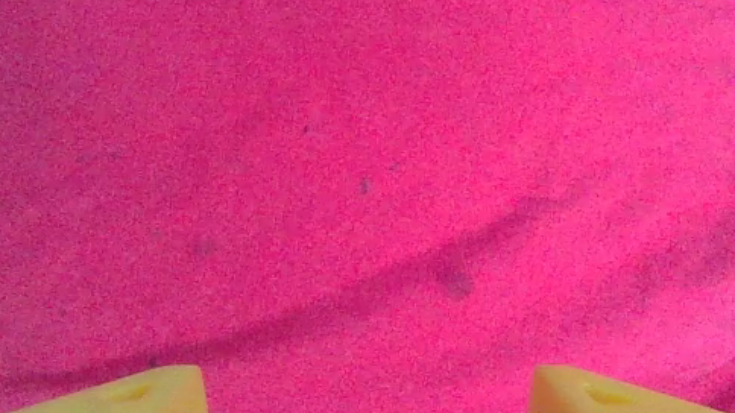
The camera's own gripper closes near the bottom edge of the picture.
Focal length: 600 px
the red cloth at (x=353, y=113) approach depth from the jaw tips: 9.9 centimetres
